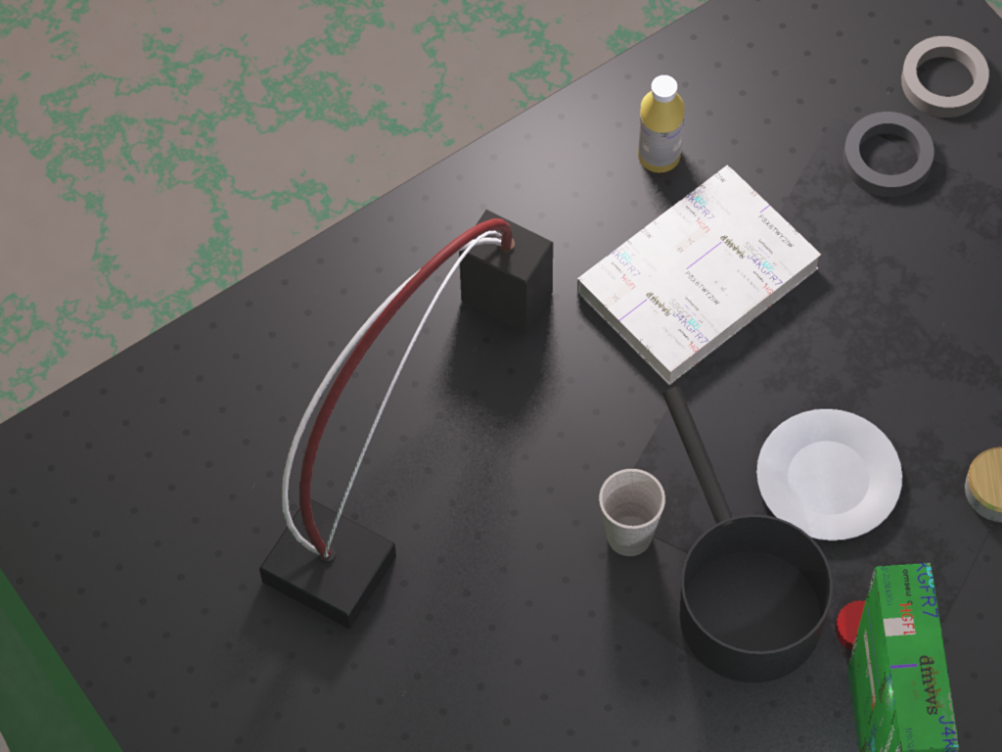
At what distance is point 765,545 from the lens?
3267mm

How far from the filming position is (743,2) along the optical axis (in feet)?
11.96

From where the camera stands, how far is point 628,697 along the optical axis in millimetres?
3209

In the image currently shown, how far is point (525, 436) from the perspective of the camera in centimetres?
336.2

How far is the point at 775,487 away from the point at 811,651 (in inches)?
8.27

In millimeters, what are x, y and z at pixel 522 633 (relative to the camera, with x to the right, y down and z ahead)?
(24, 295, 3246)

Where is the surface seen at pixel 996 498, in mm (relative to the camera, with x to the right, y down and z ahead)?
(576, 143, 3278)

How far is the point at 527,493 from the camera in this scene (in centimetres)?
332.7

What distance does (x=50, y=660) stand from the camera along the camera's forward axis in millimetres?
2683

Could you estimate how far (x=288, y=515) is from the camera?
3214mm

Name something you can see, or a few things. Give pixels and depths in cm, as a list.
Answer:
- bottle (660, 126): 343.3 cm
- pot (748, 581): 326.8 cm

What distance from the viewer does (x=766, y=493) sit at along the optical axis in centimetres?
330.7

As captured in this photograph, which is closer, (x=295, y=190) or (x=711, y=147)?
(x=711, y=147)

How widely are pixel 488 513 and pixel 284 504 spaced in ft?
0.84

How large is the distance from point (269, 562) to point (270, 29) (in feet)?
5.58

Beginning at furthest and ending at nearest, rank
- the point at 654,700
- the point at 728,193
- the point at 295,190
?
the point at 295,190 > the point at 728,193 > the point at 654,700

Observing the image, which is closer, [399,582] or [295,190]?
[399,582]

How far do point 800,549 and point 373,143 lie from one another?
1617 millimetres
